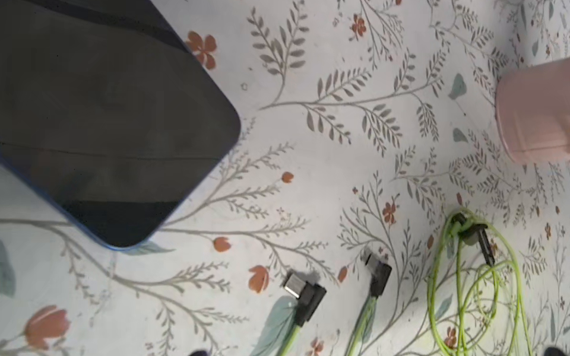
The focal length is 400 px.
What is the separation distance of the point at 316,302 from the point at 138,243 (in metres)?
0.088

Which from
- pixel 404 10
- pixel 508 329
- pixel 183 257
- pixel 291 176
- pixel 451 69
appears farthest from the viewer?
pixel 508 329

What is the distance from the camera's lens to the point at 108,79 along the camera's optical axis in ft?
0.528

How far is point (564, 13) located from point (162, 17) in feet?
1.821

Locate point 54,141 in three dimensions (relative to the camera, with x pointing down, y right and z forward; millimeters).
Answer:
(-12, -73, 151)

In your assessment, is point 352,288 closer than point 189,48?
No

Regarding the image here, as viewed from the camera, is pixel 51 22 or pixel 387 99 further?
pixel 387 99

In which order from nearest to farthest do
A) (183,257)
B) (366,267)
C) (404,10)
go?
(183,257)
(366,267)
(404,10)

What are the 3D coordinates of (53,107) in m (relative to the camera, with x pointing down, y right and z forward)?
(-0.023, -0.074, 0.151)

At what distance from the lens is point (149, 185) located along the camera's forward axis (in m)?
0.166

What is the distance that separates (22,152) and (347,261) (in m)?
0.151

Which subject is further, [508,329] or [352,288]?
[508,329]

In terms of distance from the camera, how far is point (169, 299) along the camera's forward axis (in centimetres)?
17.5

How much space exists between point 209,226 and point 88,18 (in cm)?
8.7

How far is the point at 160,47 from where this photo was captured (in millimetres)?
169

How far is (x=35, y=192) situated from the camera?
154 mm

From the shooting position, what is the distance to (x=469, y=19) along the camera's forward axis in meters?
0.324

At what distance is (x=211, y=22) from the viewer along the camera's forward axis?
189 mm

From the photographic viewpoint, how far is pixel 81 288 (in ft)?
0.523

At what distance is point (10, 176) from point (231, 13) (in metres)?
0.104

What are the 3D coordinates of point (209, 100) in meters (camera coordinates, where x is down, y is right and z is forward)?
(-0.031, -0.030, 0.179)

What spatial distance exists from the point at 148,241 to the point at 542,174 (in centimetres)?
40.3

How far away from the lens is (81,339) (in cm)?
15.8
